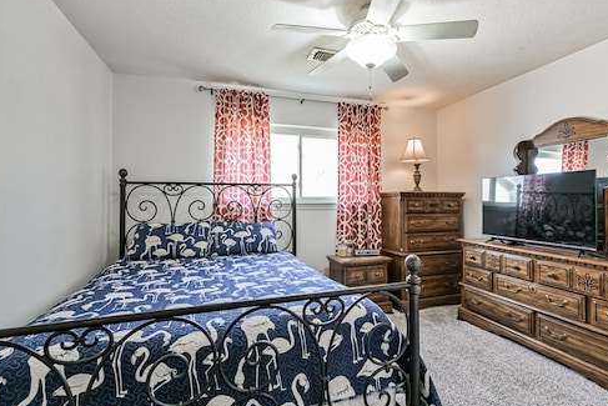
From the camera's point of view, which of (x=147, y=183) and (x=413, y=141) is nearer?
(x=147, y=183)

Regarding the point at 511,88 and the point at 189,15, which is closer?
the point at 189,15

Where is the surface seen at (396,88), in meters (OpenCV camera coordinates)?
(1.07, -1.31, 3.51)

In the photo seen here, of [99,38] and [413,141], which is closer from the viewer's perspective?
[99,38]

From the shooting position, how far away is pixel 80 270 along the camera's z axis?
2.56 m

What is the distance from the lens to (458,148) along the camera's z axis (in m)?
3.97

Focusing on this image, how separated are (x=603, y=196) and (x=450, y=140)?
2040mm

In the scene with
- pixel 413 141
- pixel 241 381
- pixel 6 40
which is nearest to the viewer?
pixel 241 381

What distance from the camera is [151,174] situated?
3.37 metres

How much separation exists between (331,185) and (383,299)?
147 centimetres

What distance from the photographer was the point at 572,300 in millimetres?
2236

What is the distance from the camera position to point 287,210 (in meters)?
3.74

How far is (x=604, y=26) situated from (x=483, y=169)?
1.71m

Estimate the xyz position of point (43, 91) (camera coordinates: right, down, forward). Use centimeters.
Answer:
(-153, -66, 197)

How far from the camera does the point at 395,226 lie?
3.78m

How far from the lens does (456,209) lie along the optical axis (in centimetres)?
382

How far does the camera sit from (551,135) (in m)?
2.77

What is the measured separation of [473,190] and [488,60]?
1590mm

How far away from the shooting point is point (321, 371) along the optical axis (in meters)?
1.33

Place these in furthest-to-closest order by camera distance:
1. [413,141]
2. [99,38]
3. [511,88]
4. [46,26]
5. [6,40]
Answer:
[413,141], [511,88], [99,38], [46,26], [6,40]

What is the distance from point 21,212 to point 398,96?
361cm

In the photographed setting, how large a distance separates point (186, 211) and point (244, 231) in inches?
30.9

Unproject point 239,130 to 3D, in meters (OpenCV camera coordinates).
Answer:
(-0.70, -0.80, 3.52)
